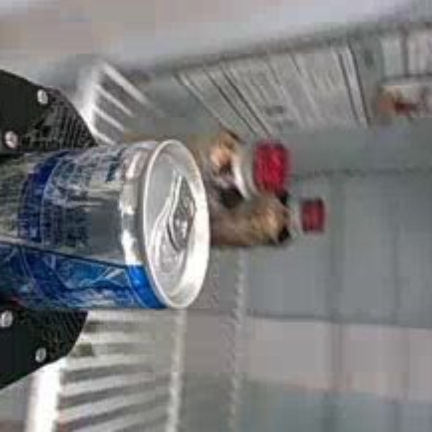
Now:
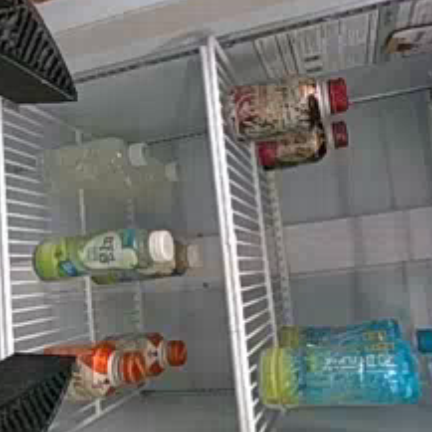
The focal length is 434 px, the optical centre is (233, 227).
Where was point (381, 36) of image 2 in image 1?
[366, 87]
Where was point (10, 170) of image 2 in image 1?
out of view
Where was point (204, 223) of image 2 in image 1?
hidden
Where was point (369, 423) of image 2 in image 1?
out of view
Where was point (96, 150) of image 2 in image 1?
out of view
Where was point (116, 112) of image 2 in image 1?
hidden
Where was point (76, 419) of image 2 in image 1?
out of view
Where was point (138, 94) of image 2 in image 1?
hidden
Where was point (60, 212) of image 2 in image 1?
out of view
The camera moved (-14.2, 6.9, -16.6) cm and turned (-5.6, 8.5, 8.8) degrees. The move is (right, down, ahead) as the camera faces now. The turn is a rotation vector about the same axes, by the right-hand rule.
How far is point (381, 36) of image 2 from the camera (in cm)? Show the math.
Match in image 1: (366, 87)
Lens distortion: small
Without the rotation = (366, 87) rotated by (5.6, -8.5, -8.8) degrees = (276, 29)
Disparity in x = 276 - 381 = -105 px
Pixels from centre = 276 - 233 = 43 px
Depth = (focal length · move right - pixels from centre · move ahead) / disparity = (434 · (-14.2) - 43 · (-16.6)) / (-105) = (-6162.8 - (-713.8)) / (-105) = -5449 / (-105) = 51.9 cm
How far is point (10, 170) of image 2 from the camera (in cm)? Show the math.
Match in image 1: out of view, so can't triangulate
Estimated depth ≈ 56.9 cm
